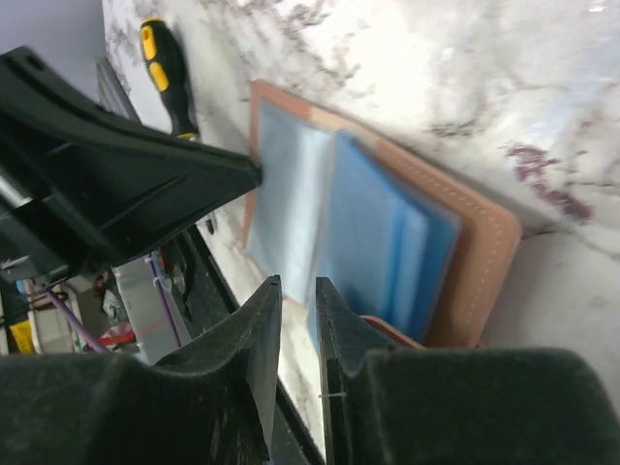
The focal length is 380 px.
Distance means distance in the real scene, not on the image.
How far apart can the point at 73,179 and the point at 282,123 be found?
0.329 feet

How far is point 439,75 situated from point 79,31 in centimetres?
57.4

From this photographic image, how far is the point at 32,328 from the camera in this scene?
1.921m

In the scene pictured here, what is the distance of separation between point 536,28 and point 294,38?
104 millimetres

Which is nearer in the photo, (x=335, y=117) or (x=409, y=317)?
(x=409, y=317)

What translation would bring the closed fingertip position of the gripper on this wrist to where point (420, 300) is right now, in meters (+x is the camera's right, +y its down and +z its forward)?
(0.038, 0.000, -0.035)

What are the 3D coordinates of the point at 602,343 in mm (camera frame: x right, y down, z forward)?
(71, 27, 92)

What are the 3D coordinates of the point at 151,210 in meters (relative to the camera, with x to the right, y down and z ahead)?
(-0.083, -0.013, 0.195)

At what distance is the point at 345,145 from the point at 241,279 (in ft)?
0.531

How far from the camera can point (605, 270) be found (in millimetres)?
88

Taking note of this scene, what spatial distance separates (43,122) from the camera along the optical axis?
152 millimetres

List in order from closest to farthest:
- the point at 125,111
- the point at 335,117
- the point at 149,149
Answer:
the point at 335,117
the point at 149,149
the point at 125,111

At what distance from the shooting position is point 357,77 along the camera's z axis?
140 millimetres

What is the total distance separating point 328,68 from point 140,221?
0.398 ft

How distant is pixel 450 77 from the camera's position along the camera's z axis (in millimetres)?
110

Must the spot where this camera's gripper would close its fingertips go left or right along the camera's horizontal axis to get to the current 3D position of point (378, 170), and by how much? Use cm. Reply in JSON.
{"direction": "right", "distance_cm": 2.7}

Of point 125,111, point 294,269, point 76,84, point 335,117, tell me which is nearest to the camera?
point 335,117

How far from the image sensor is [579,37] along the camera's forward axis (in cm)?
8.3

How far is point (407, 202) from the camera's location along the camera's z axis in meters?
0.109

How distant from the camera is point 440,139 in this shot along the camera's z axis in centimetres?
11.7

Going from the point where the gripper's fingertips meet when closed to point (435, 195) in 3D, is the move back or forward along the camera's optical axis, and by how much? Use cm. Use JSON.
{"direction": "back", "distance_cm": 3.1}

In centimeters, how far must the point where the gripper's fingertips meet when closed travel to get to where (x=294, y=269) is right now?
5.0

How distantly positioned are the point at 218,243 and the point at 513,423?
28.4cm

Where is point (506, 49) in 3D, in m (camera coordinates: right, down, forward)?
(0.049, -0.047, 0.096)

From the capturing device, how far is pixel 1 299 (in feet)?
6.648

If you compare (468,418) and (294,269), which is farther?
(294,269)

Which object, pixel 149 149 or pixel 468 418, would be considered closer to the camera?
pixel 468 418
